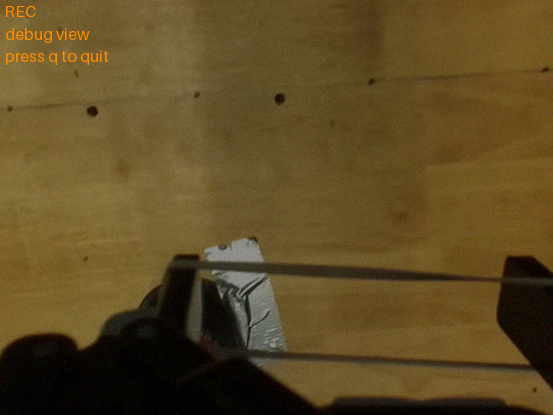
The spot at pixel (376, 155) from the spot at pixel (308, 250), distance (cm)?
10.4
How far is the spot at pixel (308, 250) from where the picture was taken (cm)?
51.4
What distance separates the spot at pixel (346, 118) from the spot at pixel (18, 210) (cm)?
29.6
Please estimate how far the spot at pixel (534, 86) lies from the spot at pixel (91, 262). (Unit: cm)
40.9
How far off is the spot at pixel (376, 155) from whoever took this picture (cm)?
48.8
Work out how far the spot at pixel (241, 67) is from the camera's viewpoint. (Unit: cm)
46.2
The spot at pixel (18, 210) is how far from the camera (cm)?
48.7
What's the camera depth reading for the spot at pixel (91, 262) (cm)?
50.4
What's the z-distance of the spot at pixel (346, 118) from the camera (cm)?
47.8
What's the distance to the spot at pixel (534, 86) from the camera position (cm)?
47.8
